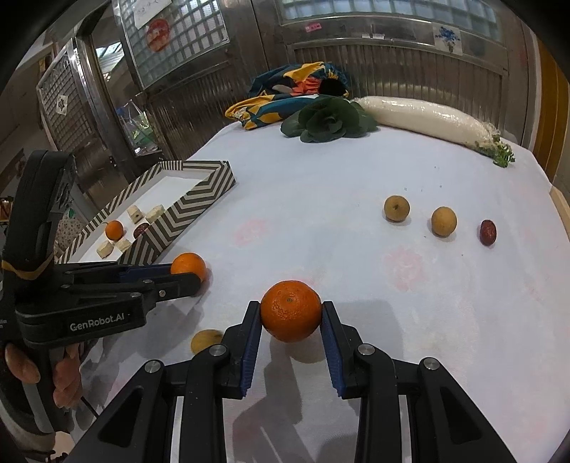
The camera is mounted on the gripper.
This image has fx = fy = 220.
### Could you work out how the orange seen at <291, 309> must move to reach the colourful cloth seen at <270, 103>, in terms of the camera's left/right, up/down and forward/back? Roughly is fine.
Left 41 mm, up 375 mm, forward 319 mm

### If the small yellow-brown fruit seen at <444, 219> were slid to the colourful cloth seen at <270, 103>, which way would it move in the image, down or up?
Up

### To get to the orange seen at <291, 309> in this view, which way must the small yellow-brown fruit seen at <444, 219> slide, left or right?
Left

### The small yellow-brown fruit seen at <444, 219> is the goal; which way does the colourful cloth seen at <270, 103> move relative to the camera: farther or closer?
Closer

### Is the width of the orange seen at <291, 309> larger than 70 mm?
No

